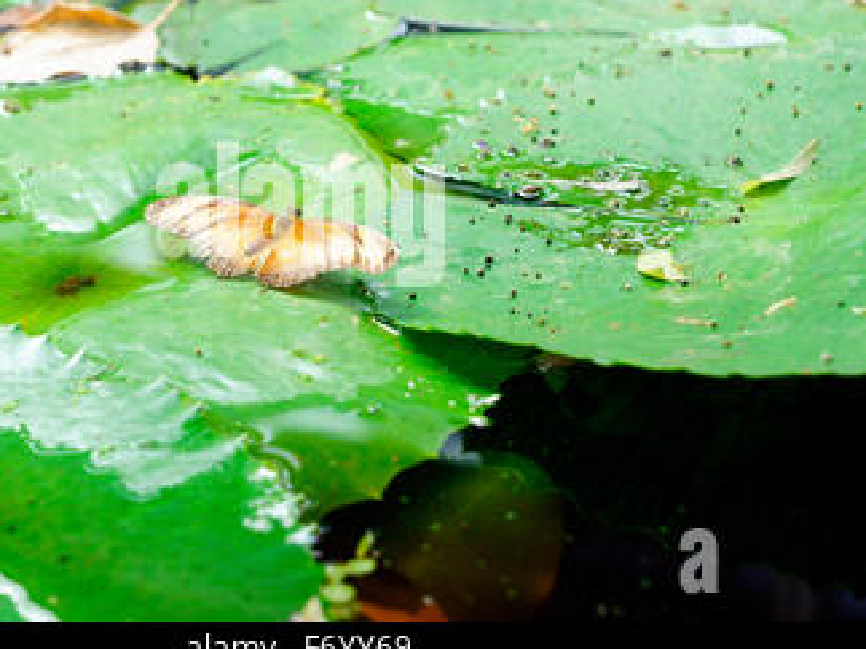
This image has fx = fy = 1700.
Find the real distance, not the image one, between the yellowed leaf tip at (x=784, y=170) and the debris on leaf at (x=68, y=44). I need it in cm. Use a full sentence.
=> Between the yellowed leaf tip at (x=784, y=170) and the debris on leaf at (x=68, y=44), the distance is 29.6 cm.
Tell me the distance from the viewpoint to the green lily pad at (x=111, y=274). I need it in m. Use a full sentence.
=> From the viewpoint of this photo, the green lily pad at (x=111, y=274) is 0.504 m away.
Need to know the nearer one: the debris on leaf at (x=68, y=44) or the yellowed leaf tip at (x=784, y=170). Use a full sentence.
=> Depth-wise, of the debris on leaf at (x=68, y=44) and the yellowed leaf tip at (x=784, y=170), the nearer is the yellowed leaf tip.
